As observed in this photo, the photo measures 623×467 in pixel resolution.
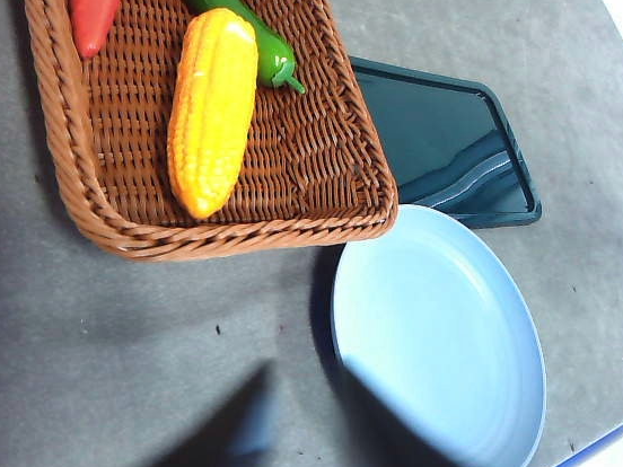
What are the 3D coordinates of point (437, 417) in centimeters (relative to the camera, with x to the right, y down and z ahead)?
(8.7, 12.8, 35.5)

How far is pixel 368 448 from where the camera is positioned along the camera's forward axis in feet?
0.261

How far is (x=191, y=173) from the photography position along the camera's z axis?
0.891 feet

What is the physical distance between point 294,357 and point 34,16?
22.5cm

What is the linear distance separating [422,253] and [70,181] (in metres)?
0.279

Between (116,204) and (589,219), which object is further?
(589,219)

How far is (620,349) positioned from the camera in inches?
20.89

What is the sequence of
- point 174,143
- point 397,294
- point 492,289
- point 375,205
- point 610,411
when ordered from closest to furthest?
point 174,143
point 375,205
point 397,294
point 492,289
point 610,411

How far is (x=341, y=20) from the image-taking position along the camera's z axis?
0.487 metres

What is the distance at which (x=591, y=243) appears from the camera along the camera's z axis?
586 mm

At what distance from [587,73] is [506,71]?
23.6 centimetres

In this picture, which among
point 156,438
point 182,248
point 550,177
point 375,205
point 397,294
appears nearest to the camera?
point 182,248

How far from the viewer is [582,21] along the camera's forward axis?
0.874 m

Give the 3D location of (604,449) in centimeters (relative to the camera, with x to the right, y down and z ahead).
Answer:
(25.6, 19.0, 44.8)

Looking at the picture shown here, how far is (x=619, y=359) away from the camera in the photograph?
521mm

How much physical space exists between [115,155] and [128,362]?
0.381 feet

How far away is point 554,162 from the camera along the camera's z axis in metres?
0.614

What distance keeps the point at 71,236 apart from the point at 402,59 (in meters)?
0.374

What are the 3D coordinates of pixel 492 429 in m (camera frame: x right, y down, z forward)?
(0.132, 0.144, 0.375)

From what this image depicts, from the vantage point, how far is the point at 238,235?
250 mm

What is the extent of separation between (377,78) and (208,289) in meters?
0.278

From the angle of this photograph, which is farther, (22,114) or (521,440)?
(521,440)

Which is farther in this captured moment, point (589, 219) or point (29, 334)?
point (589, 219)
